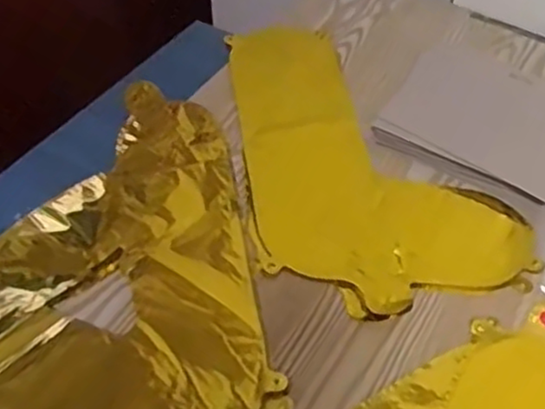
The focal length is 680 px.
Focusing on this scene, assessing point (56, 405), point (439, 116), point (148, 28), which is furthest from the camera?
point (148, 28)

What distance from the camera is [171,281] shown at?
607 millimetres

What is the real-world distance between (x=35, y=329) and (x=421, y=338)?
12.23 inches

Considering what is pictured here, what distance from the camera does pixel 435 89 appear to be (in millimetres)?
767

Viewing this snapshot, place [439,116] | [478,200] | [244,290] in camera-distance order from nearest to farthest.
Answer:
1. [244,290]
2. [478,200]
3. [439,116]

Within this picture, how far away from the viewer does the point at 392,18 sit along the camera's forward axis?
864mm

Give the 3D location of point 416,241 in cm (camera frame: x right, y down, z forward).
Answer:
(13.4, 3.3, 63.6)

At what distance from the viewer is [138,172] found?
69.0cm

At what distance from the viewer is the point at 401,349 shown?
0.568 m

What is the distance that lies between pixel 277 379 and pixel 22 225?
27.3 centimetres

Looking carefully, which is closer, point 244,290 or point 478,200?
point 244,290

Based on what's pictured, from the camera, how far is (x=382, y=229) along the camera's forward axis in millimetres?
645

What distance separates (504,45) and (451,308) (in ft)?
1.292

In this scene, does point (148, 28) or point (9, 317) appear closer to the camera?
point (9, 317)

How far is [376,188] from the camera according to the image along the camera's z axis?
681 mm

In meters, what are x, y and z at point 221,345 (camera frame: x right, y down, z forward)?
(-0.039, 0.109, 0.570)

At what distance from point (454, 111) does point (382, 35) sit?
15.8cm

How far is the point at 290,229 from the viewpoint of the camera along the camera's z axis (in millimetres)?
642

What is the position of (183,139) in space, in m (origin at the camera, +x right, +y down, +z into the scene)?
(-0.091, -0.069, 0.708)

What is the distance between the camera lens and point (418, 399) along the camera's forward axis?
54.4cm

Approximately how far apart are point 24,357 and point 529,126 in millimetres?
538

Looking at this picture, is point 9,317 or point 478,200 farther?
point 478,200

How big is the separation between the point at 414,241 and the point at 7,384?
1.160ft
